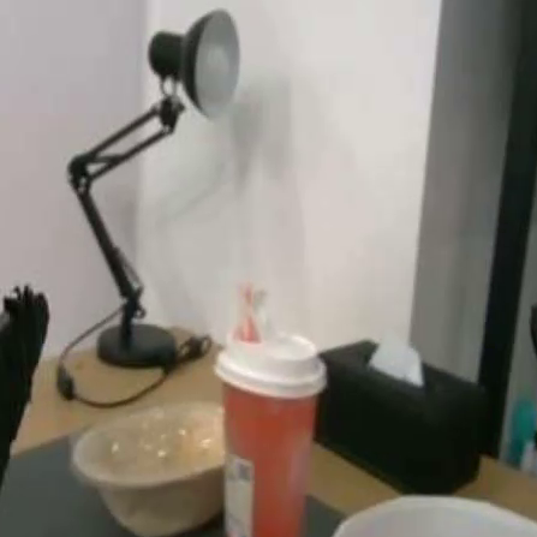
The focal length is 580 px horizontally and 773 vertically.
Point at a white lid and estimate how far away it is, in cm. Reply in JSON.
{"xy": [282, 367], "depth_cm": 44.8}
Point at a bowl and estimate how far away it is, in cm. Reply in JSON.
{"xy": [166, 442], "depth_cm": 69.0}
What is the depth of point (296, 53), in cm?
102.3
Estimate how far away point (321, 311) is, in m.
1.02
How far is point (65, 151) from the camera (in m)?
1.30
